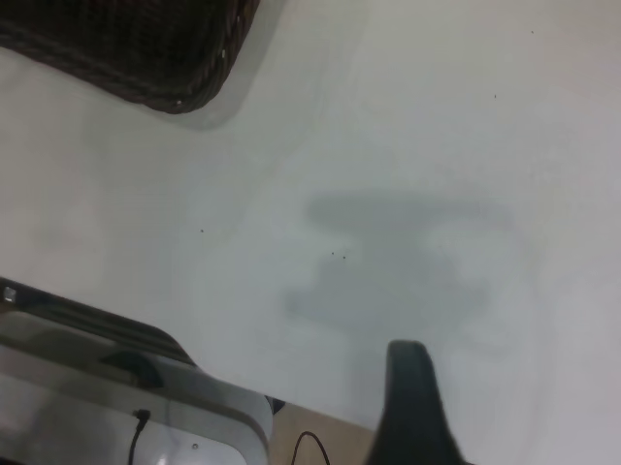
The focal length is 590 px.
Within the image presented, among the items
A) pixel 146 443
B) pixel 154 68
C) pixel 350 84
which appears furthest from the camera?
pixel 146 443

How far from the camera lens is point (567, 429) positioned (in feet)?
1.61

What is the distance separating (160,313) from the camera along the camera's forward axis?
0.48 m

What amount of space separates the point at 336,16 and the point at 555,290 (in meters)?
0.28

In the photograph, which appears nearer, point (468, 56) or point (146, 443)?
point (468, 56)

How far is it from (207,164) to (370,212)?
13.9 centimetres

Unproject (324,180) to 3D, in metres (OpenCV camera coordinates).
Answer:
(0.016, -0.047, 0.482)

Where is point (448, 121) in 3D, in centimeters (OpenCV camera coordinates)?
(11.7, -9.5, 48.2)

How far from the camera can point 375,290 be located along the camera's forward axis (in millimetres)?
485

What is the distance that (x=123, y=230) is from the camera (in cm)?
48.1

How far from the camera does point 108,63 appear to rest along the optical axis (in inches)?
14.99

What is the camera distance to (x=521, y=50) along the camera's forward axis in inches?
18.93

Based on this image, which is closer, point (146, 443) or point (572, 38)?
point (572, 38)

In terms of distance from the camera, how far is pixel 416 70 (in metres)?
0.48

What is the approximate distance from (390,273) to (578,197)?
16.5 centimetres

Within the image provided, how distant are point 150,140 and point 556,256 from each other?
1.126ft

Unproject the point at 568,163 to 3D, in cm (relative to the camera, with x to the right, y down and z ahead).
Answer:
(21.4, -6.1, 48.4)

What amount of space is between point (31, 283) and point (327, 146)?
0.865 feet

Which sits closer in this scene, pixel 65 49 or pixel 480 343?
pixel 65 49

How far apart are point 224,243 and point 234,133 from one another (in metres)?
0.09

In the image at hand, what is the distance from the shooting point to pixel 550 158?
1.588ft

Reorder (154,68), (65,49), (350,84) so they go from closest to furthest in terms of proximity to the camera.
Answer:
(65,49) → (154,68) → (350,84)

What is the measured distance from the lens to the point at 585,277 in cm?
48.8
